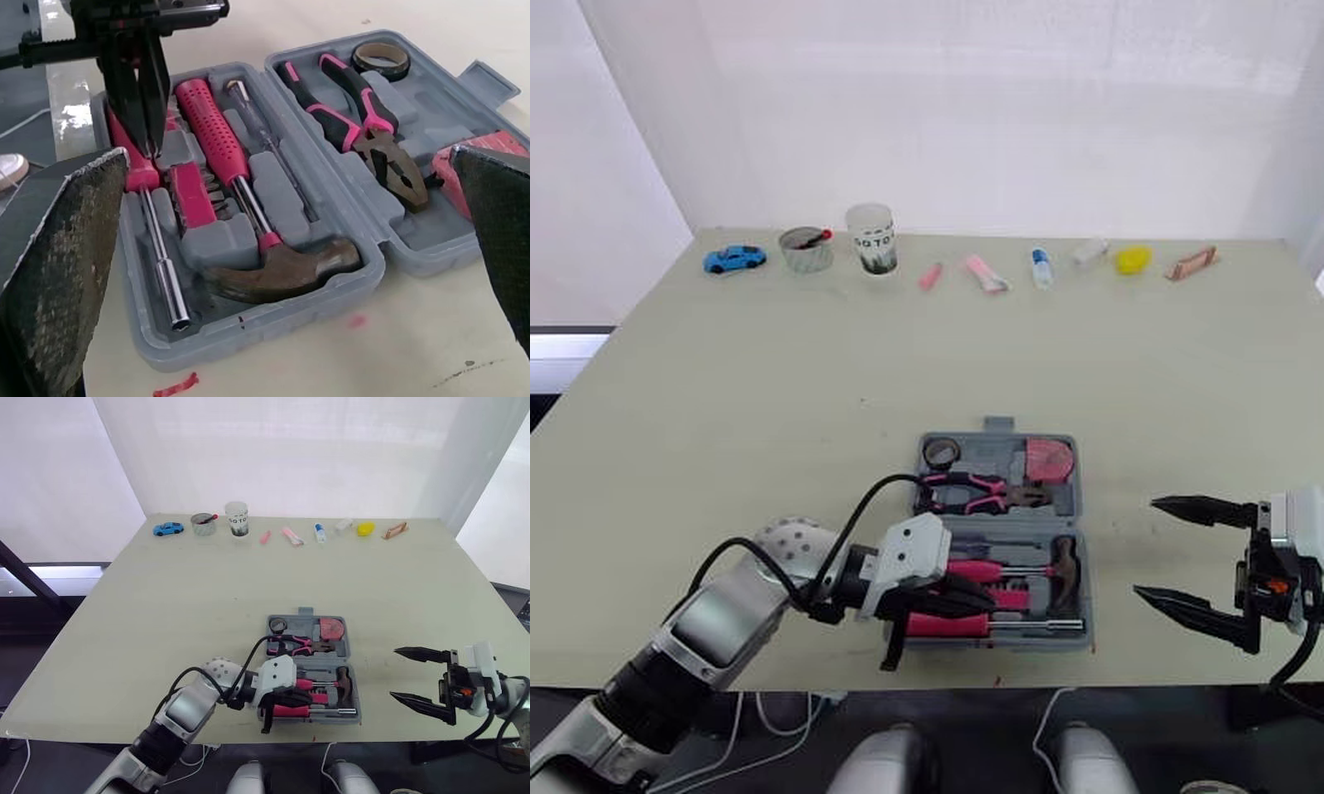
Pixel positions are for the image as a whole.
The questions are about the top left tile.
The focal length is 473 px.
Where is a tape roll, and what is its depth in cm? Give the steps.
Position in the image: (381, 60)
Opposite edges: (355, 49), (408, 67)
Size in the image = √((408 - 355)² + (67 - 49)²) = 56 px
Real size ≈ 4.2 cm
Depth = focal length · real size / size in the image = 473 · 4.2 / 56 = 35.5 cm
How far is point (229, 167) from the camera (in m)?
0.275
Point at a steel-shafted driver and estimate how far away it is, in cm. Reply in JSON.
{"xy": [163, 264], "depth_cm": 23.2}
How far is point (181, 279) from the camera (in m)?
0.230
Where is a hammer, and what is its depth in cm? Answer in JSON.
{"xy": [234, 187], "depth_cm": 26.8}
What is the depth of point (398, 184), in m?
0.264
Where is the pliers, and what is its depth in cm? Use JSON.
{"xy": [381, 153], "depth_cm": 26.4}
